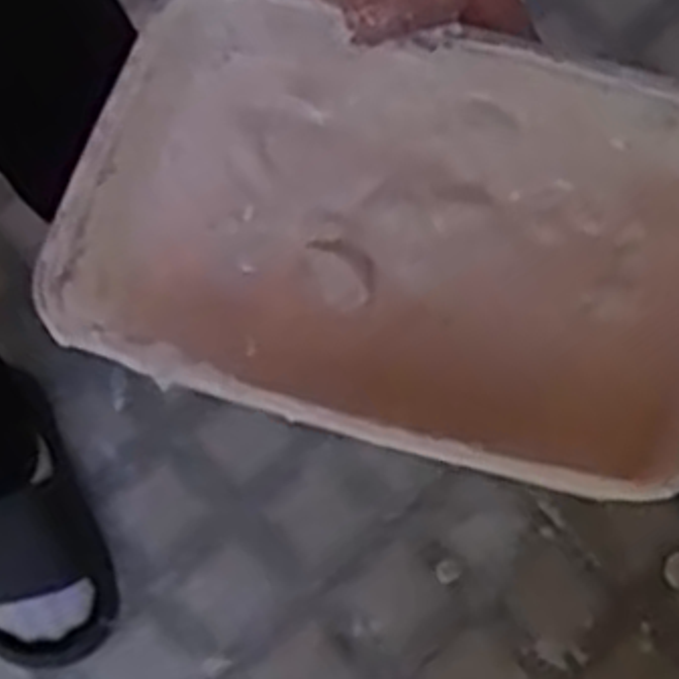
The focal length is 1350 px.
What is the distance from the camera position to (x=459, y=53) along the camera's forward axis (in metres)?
0.36

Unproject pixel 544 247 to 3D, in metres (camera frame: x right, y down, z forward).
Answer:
(0.056, -0.025, 0.370)

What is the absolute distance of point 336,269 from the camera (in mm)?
366

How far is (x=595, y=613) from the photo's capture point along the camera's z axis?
3.853ft

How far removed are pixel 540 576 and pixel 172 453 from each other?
35.0cm

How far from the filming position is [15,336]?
4.248 feet

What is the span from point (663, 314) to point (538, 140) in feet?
0.20

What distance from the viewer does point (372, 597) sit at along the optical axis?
1.20 metres

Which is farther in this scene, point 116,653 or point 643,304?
point 116,653

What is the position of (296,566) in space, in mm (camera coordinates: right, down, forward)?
(-38, 201, 1210)

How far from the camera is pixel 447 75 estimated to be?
0.36 metres

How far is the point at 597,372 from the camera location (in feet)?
1.17

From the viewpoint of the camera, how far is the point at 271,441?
1.25 metres

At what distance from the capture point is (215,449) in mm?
1254

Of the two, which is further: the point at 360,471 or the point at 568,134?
the point at 360,471

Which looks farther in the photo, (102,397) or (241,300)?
(102,397)

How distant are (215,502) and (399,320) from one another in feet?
2.91

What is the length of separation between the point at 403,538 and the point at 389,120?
86.9 cm

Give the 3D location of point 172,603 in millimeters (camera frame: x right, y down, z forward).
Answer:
(-144, 228, 1192)

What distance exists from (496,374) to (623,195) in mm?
62

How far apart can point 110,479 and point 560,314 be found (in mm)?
920
